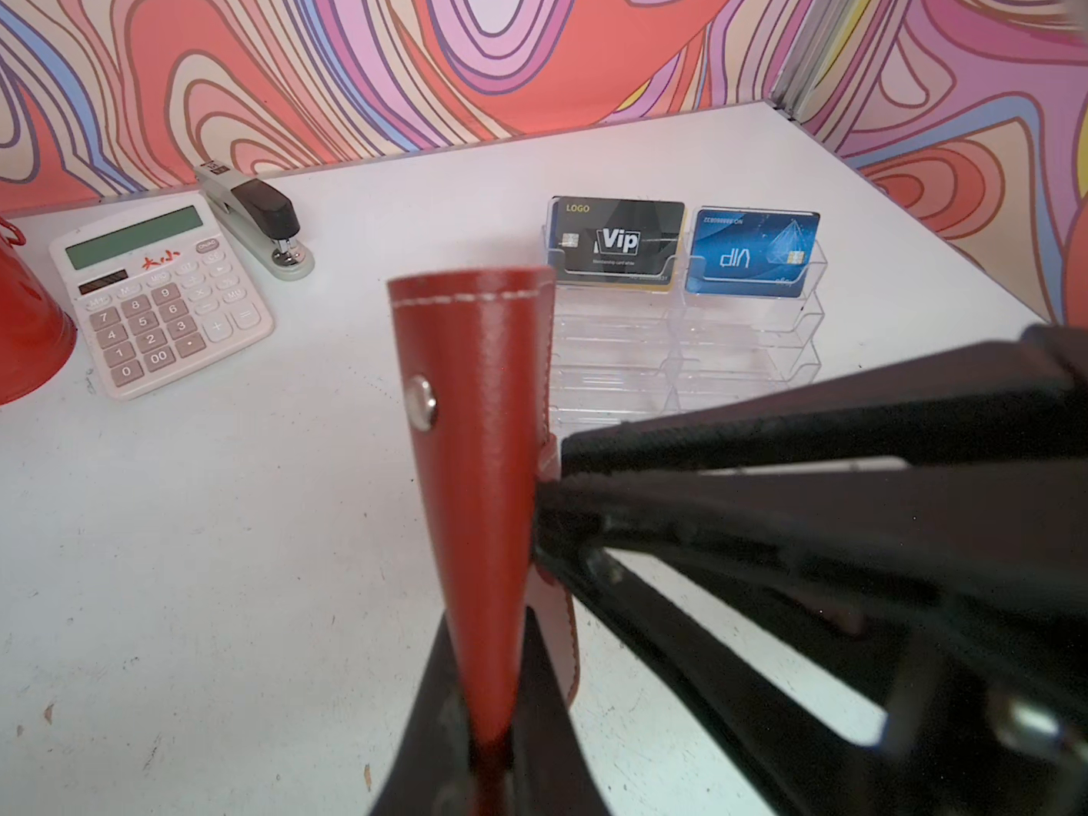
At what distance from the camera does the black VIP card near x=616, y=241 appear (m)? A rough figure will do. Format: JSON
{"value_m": 0.36}
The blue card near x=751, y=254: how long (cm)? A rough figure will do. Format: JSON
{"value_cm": 9}
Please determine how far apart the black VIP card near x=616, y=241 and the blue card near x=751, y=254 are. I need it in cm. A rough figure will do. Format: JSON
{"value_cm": 10}
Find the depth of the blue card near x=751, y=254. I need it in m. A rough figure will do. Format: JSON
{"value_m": 0.37}
